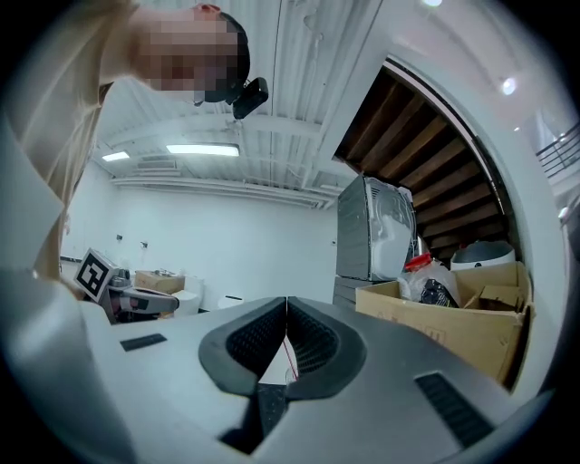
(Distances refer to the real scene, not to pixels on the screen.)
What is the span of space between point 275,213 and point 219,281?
1.805 m

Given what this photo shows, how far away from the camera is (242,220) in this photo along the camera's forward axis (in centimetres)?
277.7

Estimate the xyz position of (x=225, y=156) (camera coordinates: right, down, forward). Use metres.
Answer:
(-1.176, -1.354, 2.168)

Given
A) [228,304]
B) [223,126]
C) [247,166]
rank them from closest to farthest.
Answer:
[223,126]
[228,304]
[247,166]

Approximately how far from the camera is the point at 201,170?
2.592 metres

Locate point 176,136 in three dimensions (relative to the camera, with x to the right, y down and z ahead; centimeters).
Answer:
(-190.8, -158.6, 161.2)

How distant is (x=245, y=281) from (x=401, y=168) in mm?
3023

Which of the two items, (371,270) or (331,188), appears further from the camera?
(331,188)

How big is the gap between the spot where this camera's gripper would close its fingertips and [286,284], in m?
2.689

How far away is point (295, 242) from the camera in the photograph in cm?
282.3

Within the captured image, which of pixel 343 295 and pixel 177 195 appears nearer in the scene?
pixel 343 295

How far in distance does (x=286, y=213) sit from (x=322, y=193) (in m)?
0.860

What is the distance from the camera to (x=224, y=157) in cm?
219.4

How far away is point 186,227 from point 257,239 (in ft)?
5.377

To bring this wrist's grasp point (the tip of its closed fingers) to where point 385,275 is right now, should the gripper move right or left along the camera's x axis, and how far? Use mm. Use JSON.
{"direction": "right", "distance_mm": 640}

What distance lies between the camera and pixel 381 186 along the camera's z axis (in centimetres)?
98.3

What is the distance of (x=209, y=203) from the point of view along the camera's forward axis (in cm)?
276.9

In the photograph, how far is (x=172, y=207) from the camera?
2.619 meters

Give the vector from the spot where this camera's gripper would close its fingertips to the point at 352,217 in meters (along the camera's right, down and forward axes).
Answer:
(0.543, -0.170, 1.006)

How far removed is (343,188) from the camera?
92.73 inches

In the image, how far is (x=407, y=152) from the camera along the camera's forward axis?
105.1 cm

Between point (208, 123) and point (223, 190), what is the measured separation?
158.7 centimetres

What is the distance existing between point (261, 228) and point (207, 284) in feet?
5.163

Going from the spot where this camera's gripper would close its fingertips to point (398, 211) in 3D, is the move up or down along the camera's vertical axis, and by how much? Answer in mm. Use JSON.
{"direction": "up", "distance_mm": 209}

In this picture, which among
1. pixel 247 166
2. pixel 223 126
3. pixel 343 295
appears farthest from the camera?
pixel 247 166

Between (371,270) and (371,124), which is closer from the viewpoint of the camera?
(371,270)

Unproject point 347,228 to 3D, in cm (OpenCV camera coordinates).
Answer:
(51.5, -1.6, 116.4)
